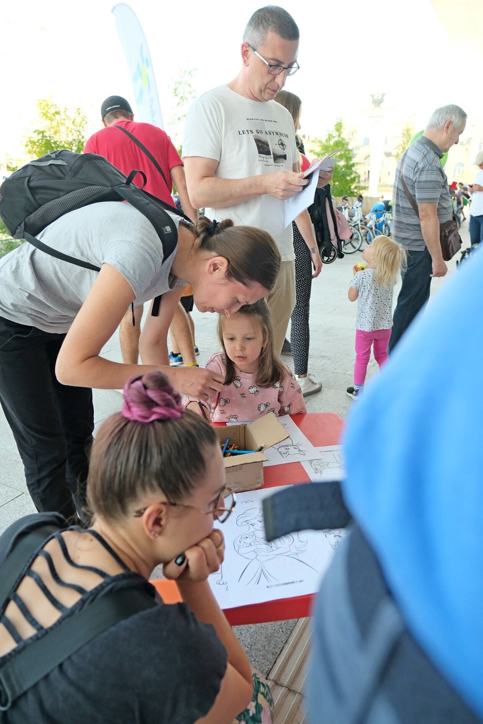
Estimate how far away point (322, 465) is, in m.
1.384
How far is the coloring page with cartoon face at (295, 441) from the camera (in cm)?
147.0
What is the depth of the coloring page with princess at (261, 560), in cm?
103.0
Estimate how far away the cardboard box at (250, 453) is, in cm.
137.7
